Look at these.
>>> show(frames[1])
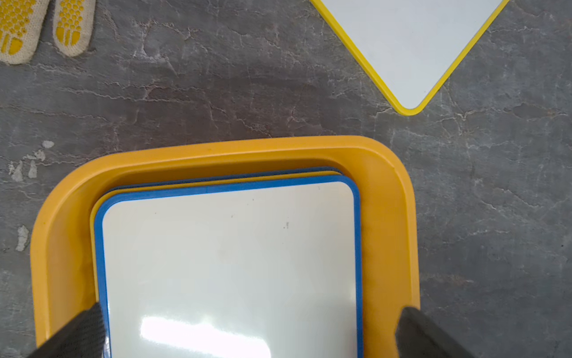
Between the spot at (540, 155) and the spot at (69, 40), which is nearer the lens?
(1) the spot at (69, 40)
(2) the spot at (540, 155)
1
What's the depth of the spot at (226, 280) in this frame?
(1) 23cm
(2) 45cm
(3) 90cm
1
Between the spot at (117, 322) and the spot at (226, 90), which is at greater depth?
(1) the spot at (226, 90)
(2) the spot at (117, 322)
1
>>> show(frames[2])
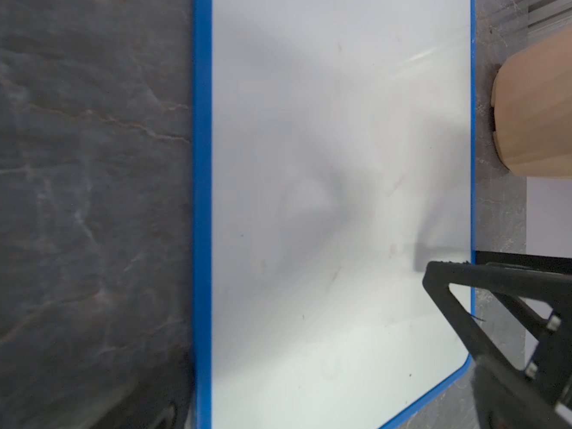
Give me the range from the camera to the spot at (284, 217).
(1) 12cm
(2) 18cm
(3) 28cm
1
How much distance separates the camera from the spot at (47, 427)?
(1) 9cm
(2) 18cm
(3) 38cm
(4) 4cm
1
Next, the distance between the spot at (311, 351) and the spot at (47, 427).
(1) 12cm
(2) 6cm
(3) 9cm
3
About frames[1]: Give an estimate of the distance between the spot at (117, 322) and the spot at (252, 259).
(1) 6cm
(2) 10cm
2
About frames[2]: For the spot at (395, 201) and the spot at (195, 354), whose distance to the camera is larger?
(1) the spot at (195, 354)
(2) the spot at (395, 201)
2
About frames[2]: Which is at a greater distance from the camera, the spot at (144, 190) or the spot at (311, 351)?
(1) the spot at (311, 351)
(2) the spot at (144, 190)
1
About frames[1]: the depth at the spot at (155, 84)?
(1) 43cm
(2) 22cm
2
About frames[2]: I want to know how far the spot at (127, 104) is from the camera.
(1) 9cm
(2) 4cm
1
